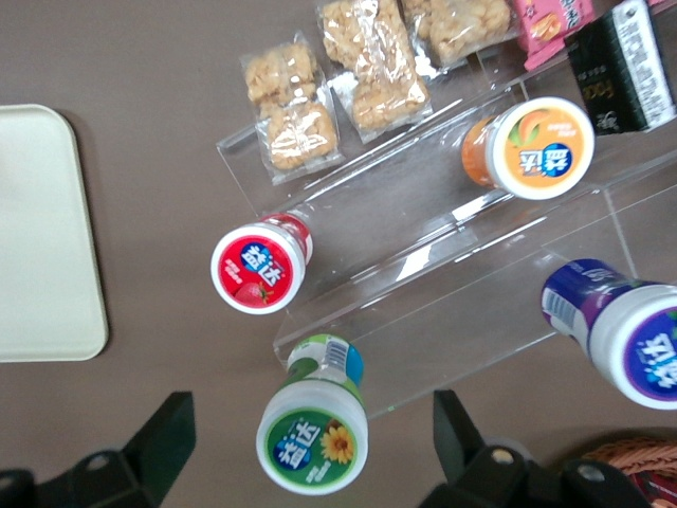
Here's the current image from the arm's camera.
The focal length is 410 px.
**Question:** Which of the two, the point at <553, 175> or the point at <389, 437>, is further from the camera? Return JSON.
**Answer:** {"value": "point at <389, 437>"}

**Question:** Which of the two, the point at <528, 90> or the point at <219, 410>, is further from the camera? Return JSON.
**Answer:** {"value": "point at <219, 410>"}

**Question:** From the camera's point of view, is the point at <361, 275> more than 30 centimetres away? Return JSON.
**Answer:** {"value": true}

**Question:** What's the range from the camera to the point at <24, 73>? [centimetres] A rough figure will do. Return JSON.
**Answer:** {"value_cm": 40}

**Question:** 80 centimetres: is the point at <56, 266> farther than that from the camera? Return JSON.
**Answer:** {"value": false}

